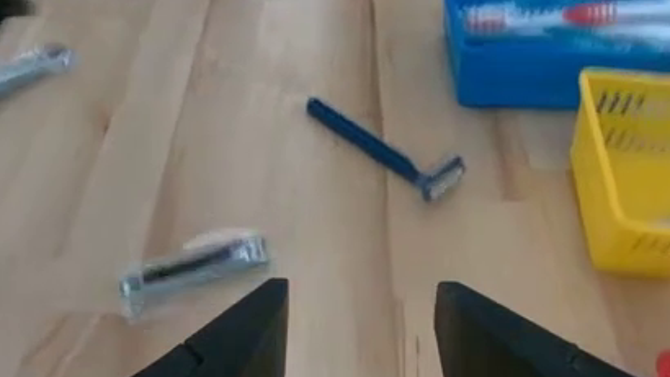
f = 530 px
Looking at this frame, how far are the fingertips from the razor at x=386, y=149?
Approximately 231 millimetres.

